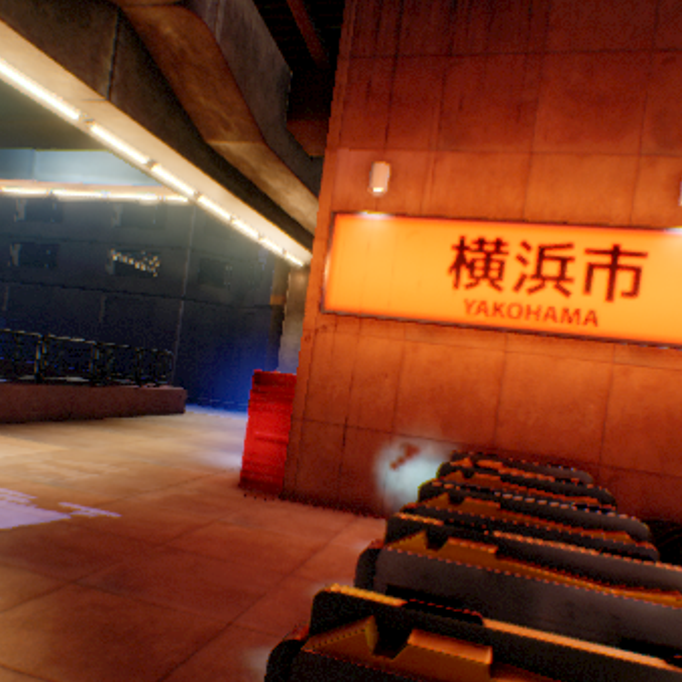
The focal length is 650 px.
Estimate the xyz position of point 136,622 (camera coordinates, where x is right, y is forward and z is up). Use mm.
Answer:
(-1595, 4819, -2191)

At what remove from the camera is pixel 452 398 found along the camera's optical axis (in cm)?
1006

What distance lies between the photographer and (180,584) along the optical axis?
5794 millimetres

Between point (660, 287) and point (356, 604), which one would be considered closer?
point (356, 604)

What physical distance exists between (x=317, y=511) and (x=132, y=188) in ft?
53.7

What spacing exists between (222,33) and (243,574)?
30.9ft

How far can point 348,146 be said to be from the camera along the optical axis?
426 inches

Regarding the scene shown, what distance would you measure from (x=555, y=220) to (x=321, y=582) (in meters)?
6.43

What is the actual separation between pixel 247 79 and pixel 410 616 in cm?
1210

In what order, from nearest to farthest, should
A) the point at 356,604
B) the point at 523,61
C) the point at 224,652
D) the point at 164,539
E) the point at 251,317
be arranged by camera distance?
the point at 356,604 < the point at 224,652 < the point at 164,539 < the point at 523,61 < the point at 251,317

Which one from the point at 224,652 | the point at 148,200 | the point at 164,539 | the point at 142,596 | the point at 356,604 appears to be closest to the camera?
the point at 356,604

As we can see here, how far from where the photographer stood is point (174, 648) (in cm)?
448

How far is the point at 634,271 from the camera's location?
9.44 m

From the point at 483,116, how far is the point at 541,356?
383 centimetres

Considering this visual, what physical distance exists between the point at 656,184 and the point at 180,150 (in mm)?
8777

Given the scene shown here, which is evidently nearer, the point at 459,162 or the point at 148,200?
the point at 459,162

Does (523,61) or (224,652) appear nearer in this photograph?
(224,652)

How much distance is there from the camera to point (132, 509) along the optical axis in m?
8.27

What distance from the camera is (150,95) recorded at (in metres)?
12.0

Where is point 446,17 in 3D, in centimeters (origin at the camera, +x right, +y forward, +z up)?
(164, 1061, 510)

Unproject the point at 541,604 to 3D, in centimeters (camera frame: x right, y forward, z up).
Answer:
(117, 382, -156)

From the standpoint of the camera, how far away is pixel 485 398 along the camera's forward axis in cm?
995

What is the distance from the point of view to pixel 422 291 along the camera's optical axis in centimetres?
1012
